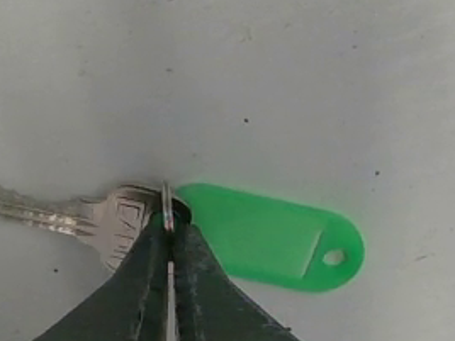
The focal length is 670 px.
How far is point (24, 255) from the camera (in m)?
0.16
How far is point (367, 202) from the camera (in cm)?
15.0
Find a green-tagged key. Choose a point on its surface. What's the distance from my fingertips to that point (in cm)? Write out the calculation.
Where the fingertips would meet: pixel (175, 240), depth ≈ 14.9 cm
Green-tagged key: pixel (274, 241), depth ≈ 15.3 cm
Forward = object depth - fingertip depth = 15.3 - 14.9 = 0.4 cm
Right of the fingertips ≈ 2.3 cm
Down from the fingertips ≈ 0.1 cm
Total distance = √(forward² + right² + down²) = √(0.4² + 2.3² + 0.1²) = 2.3 cm
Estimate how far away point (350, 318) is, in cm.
16.3
